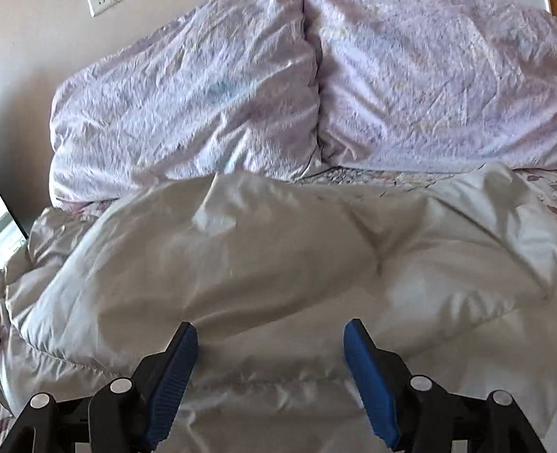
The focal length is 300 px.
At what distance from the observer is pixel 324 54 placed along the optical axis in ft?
1.34

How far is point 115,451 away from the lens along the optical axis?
0.145ft

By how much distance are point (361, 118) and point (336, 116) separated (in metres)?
0.04

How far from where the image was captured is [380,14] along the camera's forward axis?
14.00 inches

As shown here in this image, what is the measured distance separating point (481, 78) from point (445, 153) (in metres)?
0.13

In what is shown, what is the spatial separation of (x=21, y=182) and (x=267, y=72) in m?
1.00

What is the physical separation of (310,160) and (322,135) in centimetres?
5.0

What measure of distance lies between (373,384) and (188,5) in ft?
2.22

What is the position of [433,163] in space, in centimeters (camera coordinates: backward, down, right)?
(-38.1, -9.5, 22.4)

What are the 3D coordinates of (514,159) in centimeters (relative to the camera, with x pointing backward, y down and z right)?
(-33.5, -11.0, 35.6)

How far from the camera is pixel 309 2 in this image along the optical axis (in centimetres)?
38.9

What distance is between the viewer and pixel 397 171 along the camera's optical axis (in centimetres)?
36.4

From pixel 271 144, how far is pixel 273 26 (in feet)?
0.65

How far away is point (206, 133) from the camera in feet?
1.43

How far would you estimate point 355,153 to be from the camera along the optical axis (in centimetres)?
42.5

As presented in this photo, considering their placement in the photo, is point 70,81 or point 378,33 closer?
point 378,33

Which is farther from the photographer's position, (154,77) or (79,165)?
(79,165)

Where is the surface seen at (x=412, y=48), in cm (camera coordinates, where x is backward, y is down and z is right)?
(-34.2, -26.1, 19.3)

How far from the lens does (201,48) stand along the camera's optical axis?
0.41 metres

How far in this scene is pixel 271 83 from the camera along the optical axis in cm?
40.5

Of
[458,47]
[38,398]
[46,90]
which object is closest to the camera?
[38,398]

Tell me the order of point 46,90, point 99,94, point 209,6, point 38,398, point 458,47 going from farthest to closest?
point 46,90
point 99,94
point 209,6
point 458,47
point 38,398

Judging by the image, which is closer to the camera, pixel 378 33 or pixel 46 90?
pixel 378 33
